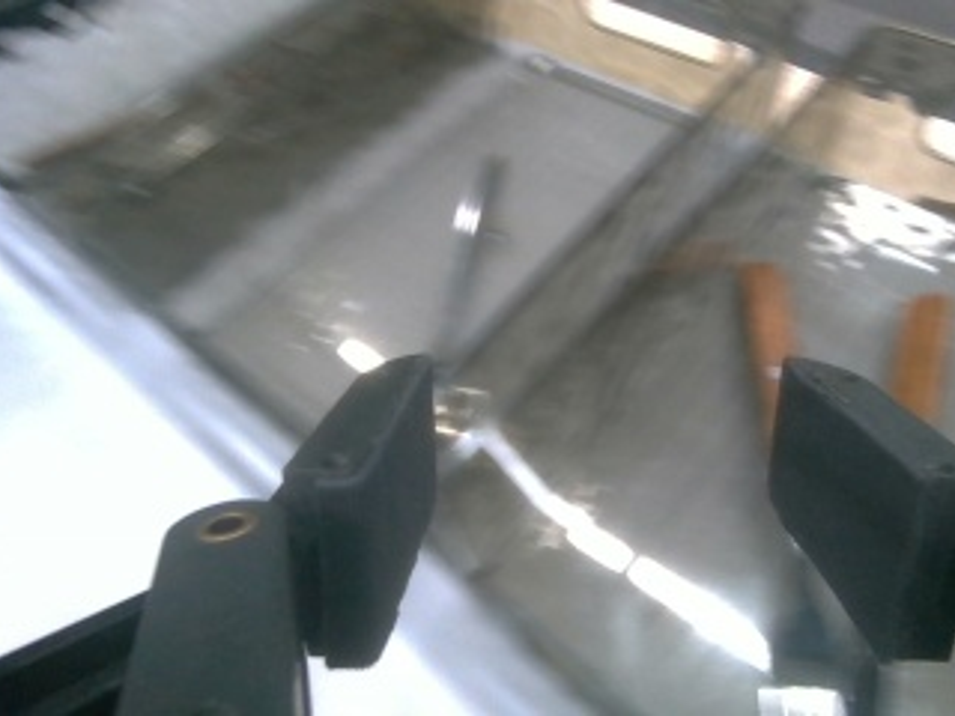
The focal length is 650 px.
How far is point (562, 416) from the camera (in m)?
0.252
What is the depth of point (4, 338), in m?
0.295
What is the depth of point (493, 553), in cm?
22.5
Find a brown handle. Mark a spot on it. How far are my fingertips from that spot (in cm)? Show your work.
Where the fingertips would meet: at (596, 396), depth ≈ 11.2 cm
Brown handle: at (929, 308), depth ≈ 26.2 cm
Forward = object depth − fingertip depth = 26.2 − 11.2 = 15.0 cm
Right of the fingertips ≈ 14.7 cm
Down from the fingertips ≈ -2.7 cm
Total distance = √(forward² + right² + down²) = √(15.0² + 14.7² + (-2.7)²) = 21.2 cm
